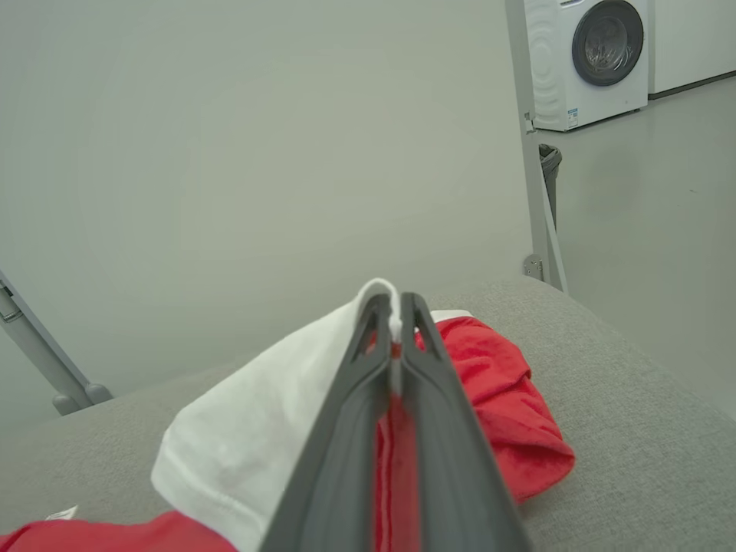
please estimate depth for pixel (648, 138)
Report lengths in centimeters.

It's 196.1 centimeters away.

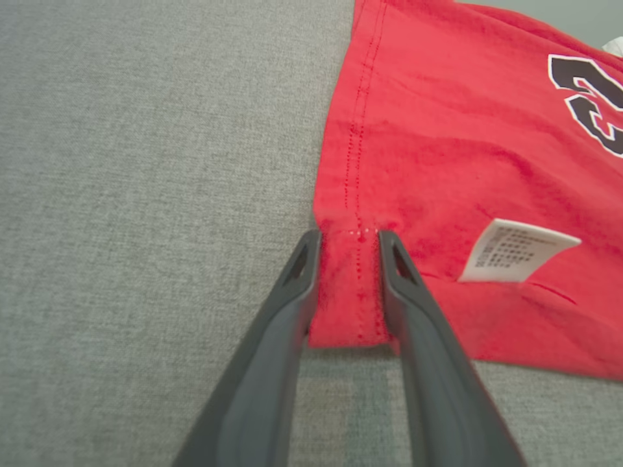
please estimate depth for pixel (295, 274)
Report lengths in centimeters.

It's 8.9 centimeters away.

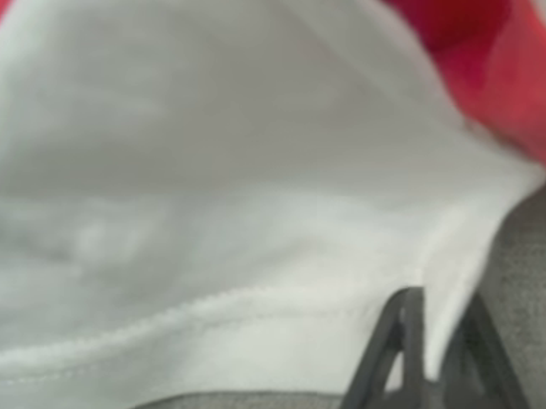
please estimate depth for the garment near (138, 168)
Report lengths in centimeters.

It's 10.0 centimeters away.

